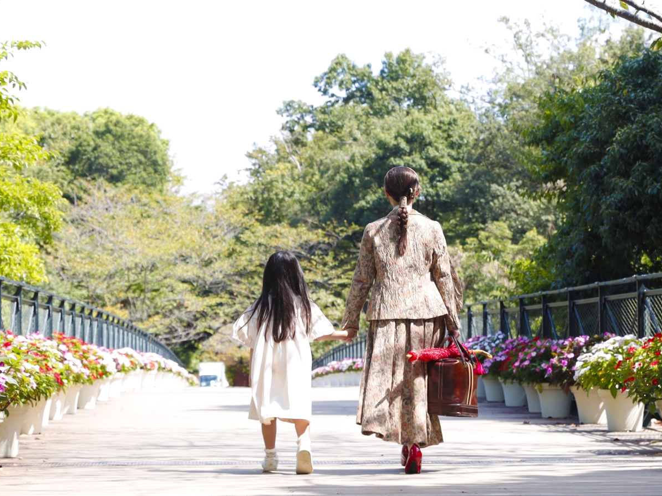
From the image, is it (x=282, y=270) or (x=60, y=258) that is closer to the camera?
(x=282, y=270)

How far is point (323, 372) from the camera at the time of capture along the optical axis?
28674mm

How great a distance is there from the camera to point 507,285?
30.9m

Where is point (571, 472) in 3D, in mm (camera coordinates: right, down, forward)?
(1391, 1299, 5453)

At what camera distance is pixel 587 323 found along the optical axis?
10569 mm

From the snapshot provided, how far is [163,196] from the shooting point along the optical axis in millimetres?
38603

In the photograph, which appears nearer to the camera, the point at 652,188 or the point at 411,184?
the point at 411,184

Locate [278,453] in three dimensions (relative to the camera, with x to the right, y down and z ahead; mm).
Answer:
(-385, 1506, 6909)

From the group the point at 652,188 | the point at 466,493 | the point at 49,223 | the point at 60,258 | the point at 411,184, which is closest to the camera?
the point at 466,493

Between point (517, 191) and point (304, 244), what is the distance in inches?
423

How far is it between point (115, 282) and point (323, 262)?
31.1ft

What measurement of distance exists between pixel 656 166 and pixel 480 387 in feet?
13.9

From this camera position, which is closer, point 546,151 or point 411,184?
point 411,184

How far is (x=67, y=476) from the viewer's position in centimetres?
542

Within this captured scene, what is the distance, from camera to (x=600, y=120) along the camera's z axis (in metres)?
15.3

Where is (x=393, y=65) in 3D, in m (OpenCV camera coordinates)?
(3.34, -9.72, 50.39)

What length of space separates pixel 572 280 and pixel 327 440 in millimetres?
8766

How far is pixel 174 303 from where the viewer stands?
32.3 meters

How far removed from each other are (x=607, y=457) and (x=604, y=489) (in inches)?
71.8

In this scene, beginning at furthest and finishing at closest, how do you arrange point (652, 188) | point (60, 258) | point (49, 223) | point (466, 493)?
point (60, 258) > point (49, 223) > point (652, 188) > point (466, 493)

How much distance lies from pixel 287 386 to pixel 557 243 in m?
11.8

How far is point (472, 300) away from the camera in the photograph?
102 feet

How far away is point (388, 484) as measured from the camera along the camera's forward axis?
4881 millimetres
